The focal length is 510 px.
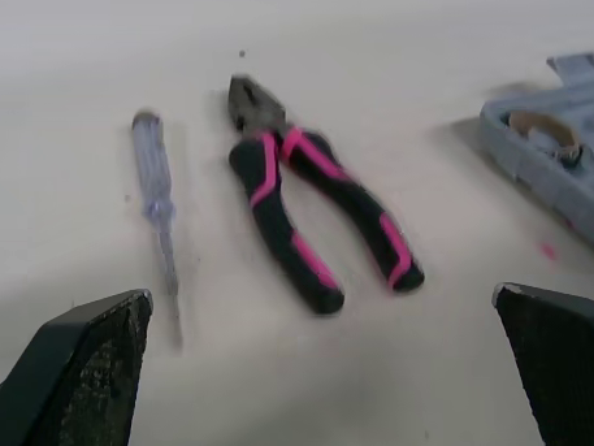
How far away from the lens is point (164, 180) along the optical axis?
21.8cm

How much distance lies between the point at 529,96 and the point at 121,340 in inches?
10.86

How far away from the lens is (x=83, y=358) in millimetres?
68

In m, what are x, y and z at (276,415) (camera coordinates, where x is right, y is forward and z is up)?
(-0.006, 0.154, -0.060)

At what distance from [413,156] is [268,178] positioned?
0.297 ft

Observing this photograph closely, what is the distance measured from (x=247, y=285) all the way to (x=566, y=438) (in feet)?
0.408

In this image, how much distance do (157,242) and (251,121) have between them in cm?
8.0

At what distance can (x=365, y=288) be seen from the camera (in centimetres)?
19.8

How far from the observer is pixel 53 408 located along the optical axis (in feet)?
0.194

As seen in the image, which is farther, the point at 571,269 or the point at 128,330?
the point at 571,269

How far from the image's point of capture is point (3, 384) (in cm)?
6.1

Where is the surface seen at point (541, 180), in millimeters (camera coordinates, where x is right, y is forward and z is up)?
(117, 246, 20)

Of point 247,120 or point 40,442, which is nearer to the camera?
point 40,442

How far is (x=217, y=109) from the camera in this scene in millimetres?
265

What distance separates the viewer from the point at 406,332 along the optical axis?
186 millimetres

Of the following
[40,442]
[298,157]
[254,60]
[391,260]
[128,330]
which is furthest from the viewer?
[254,60]

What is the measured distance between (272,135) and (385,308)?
0.308ft

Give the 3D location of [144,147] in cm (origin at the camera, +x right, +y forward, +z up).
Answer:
(-6.7, 22.9, 3.3)

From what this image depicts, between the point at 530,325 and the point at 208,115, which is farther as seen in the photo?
the point at 208,115

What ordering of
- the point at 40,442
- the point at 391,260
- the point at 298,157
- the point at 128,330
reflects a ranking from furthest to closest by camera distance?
the point at 298,157
the point at 391,260
the point at 128,330
the point at 40,442

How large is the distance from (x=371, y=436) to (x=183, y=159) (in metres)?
0.143

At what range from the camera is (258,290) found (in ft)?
0.613

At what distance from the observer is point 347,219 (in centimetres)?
22.2
